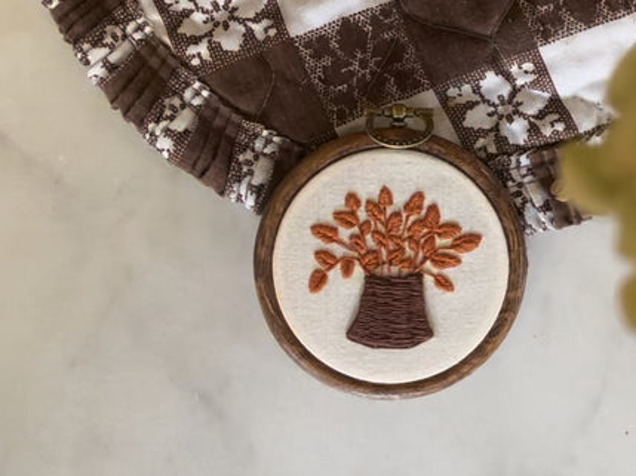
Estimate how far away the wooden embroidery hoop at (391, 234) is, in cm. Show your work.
Endpoints: (389, 105), (391, 398)
Physical span ≈ 13.5 cm
Span in pixels = √((391 - 389)² + (398 - 105)²) = 293 px
Focal length ≈ 1000 px
Distance = focal length · physical span / span in pixels = 1000 · 13.5 / 293 = 46.1 cm
